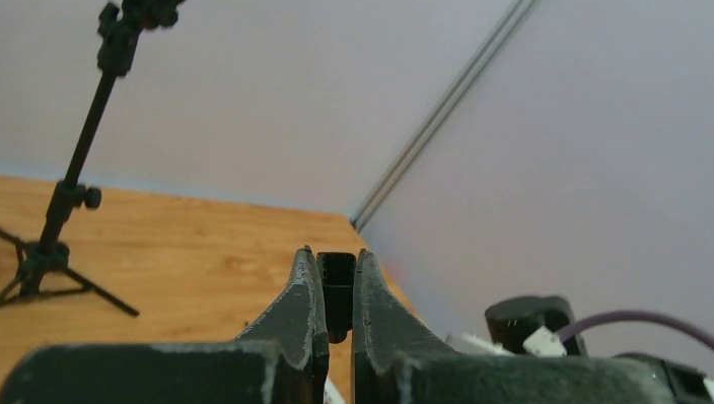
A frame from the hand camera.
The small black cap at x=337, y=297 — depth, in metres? About 0.104 metres from the camera.
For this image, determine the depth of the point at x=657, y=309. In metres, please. 0.666 metres or so.
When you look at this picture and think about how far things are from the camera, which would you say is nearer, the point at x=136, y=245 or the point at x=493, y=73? The point at x=136, y=245 is in front.
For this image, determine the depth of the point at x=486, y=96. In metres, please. The camera is 0.894 metres from the point at x=486, y=96.
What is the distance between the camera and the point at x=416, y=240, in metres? I'd say 0.961 metres.
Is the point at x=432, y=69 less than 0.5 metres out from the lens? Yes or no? No
